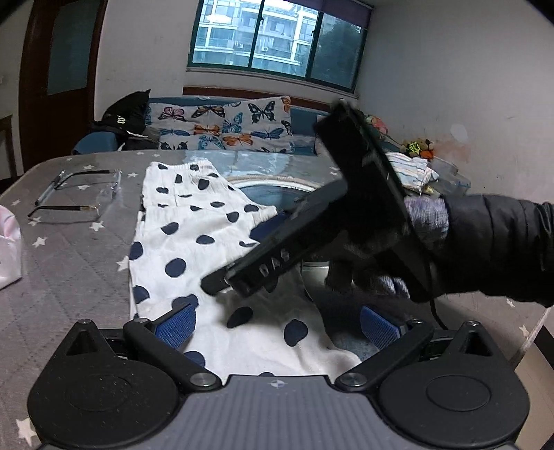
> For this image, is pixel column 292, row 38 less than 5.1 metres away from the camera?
yes
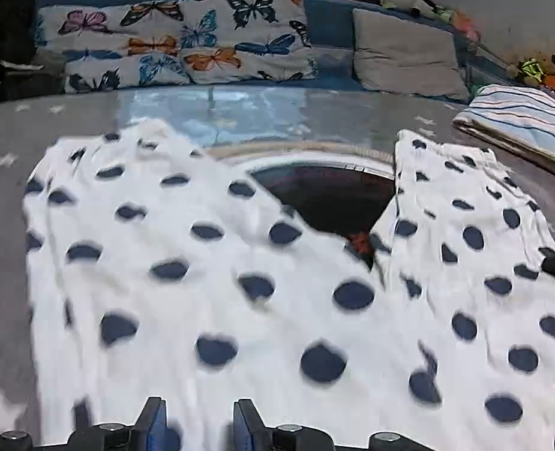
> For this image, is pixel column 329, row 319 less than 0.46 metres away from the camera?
yes
